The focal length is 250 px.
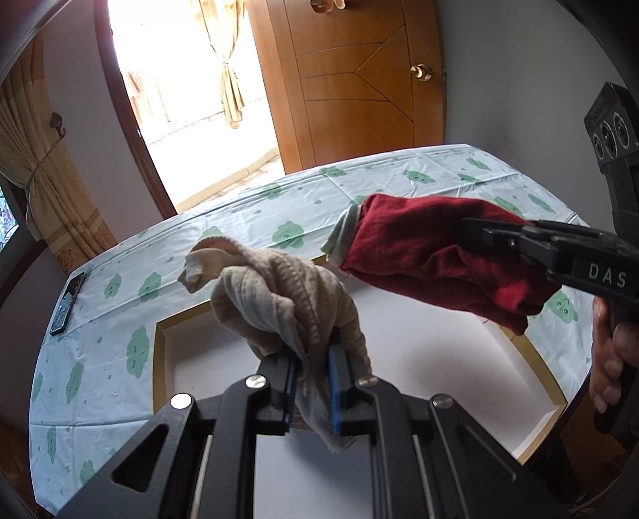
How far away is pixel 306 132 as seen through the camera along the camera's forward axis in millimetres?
1095

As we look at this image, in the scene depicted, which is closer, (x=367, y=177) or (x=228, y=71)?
(x=367, y=177)

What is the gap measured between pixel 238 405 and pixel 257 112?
3016 mm

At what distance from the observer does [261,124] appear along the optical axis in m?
2.459

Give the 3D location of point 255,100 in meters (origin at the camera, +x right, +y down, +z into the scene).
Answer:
(-0.650, -1.974, 2.225)

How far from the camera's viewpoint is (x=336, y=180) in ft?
1.394

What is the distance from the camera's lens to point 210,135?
85.29 inches

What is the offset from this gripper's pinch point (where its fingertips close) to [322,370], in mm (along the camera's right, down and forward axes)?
(5, 8, -28)

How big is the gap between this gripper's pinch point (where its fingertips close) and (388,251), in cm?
6.6

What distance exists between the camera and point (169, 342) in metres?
0.222

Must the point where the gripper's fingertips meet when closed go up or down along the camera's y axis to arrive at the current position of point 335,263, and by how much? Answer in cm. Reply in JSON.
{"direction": "up", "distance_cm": 4.1}

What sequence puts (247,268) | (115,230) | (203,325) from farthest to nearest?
(115,230) > (203,325) > (247,268)

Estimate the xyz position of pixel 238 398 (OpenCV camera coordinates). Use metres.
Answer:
(-0.024, 0.041, 0.069)

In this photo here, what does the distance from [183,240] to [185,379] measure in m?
0.251

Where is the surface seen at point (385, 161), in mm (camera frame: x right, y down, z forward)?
(155, -239, 467)

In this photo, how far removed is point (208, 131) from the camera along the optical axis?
6.978ft

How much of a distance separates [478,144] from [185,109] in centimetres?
257.6

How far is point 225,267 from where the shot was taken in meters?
0.113

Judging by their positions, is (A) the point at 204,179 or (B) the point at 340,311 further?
(A) the point at 204,179

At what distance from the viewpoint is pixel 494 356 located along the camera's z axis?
0.164 m

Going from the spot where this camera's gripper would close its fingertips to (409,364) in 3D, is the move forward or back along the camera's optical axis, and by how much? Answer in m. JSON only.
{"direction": "forward", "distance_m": 0.052}

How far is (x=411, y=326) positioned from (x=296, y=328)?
0.151 meters

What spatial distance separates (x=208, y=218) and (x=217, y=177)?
96.07 inches

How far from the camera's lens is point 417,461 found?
0.043 meters

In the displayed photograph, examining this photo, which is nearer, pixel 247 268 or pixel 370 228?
pixel 247 268

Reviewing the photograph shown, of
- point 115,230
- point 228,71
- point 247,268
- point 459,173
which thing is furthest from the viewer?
point 228,71

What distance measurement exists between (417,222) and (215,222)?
352 millimetres
